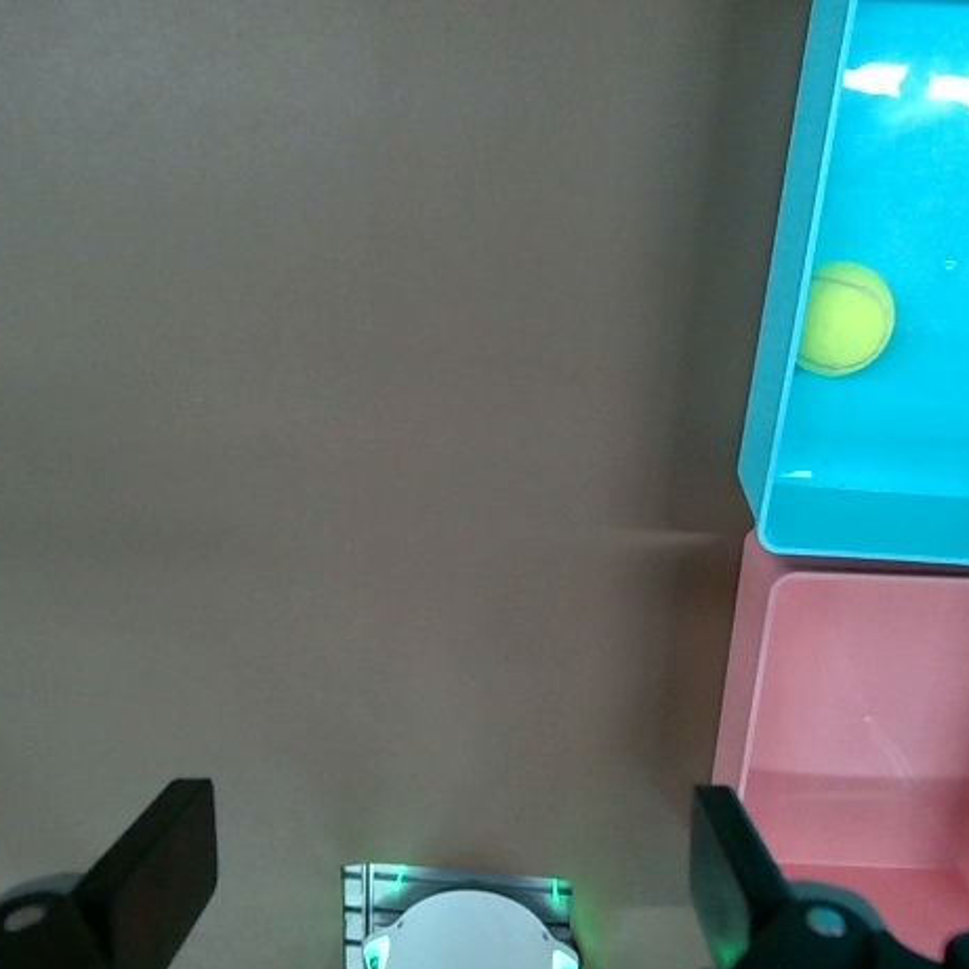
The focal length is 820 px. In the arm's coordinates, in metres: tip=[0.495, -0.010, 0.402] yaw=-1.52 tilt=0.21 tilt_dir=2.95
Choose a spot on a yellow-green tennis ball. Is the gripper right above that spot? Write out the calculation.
Yellow-green tennis ball: pixel (852, 310)
Spot straight below the gripper: (521, 406)
Offset right in the image ≈ 0.199 m
Offset up in the image ≈ 0.064 m
Image right, in the arm's axes = (cos(yaw), sin(yaw)) = (cos(-1.52), sin(-1.52)) = (0.051, -0.999)
Image up, in the arm's axes = (-sin(yaw), cos(yaw)) = (0.999, 0.051)
Move = offset right × image right + offset up × image up = 0.199 × (0.051, -0.999) + 0.064 × (0.999, 0.051) = (0.074, -0.196) m
Target = tip + move = (0.495, -0.010) + (0.074, -0.196) = (0.569, -0.206) m
Length of the move = √(0.074² + (-0.196)²) = 0.210 m
Lined up (within 0.02 m)? 0.210 ≥ 0.02, so no
